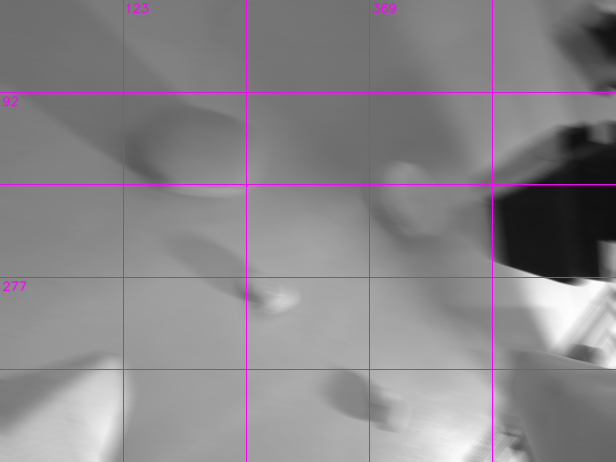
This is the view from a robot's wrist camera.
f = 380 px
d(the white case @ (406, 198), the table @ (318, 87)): 9.9 centimeters
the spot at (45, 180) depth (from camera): 16.1 centimeters
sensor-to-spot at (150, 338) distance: 17.7 centimeters
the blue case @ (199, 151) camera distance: 17.7 centimeters
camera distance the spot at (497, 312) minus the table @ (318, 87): 9.7 centimeters
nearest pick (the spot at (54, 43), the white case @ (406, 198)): the spot at (54, 43)
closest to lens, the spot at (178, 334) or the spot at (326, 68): the spot at (178, 334)
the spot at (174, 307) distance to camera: 18.6 centimeters
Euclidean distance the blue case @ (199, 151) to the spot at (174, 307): 7.7 centimeters
